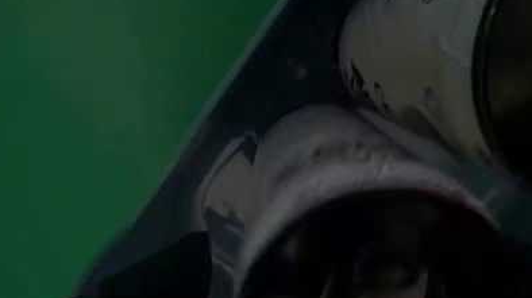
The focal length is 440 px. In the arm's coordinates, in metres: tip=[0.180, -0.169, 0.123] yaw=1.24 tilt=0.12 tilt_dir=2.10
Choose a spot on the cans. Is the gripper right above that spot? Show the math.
Cans: pixel (362, 252)
Where the gripper would land: (333, 246)
Gap right in the picture ≈ -0.001 m
Gap up in the picture ≈ 0.012 m
Picture right, in the arm's axes = (cos(yaw), sin(yaw)) = (cos(1.24), sin(1.24)) = (0.325, 0.946)
Picture up, in the arm's axes = (-sin(yaw), cos(yaw)) = (-0.946, 0.325)
Move = gap right · picture right + gap up · picture up = -0.001 · (0.325, 0.946) + 0.012 · (-0.946, 0.325) = (-0.012, 0.003) m
New position = tip + move = (0.180, -0.169) + (-0.012, 0.003) = (0.168, -0.166) m
Distance to move = √((-0.012)² + 0.003²) = 0.012 m
Lined up (within 0.02 m)? 0.012 < 0.02, so yes
